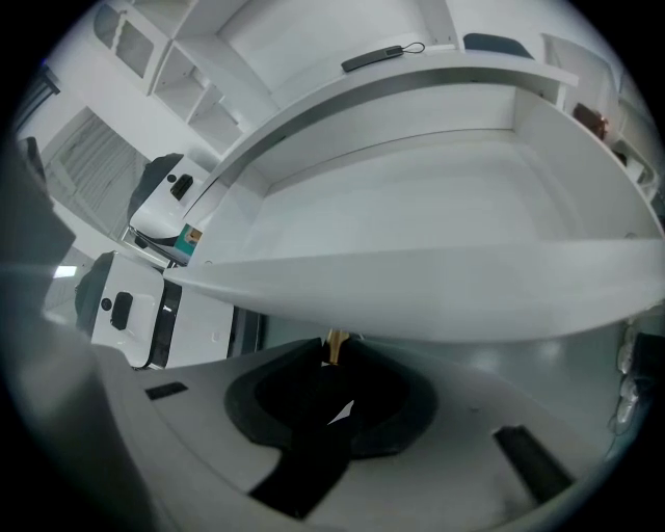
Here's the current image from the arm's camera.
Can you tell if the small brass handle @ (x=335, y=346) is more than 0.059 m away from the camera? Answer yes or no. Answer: yes
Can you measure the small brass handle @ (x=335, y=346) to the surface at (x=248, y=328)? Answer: 0.937 m
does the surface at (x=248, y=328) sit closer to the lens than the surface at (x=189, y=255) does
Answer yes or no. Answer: no
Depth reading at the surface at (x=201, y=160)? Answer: 0.811 m
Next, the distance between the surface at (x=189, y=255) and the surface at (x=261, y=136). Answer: 0.782 m
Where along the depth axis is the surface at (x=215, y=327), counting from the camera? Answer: 0.677 m
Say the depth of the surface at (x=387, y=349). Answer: 0.077 m
